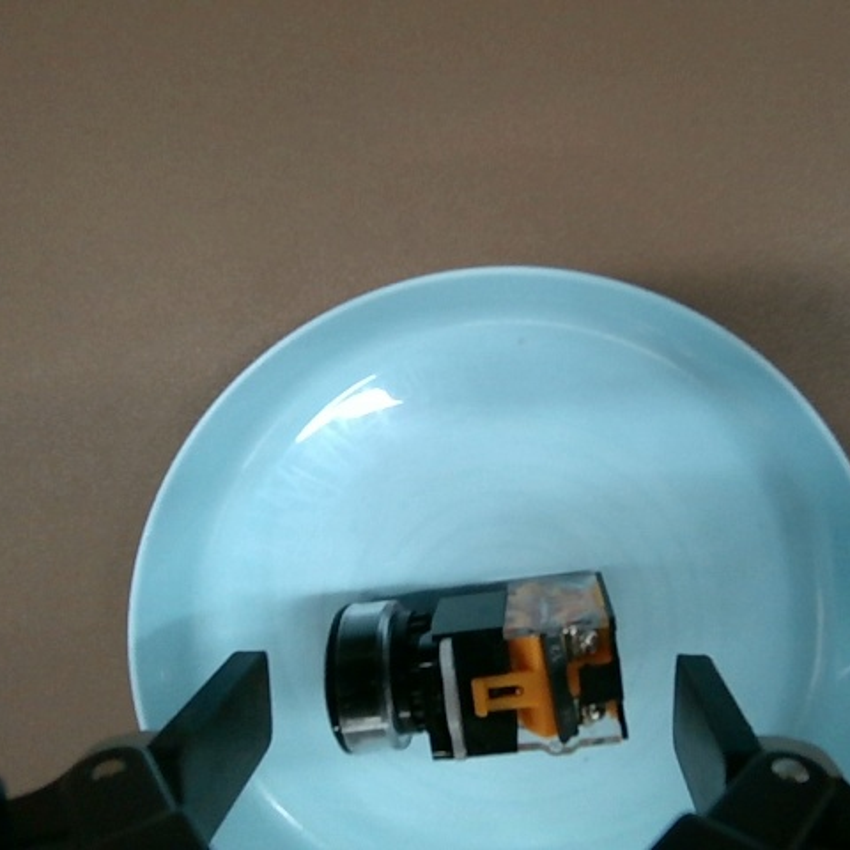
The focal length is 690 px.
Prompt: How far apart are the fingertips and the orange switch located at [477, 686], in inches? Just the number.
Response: 0.6

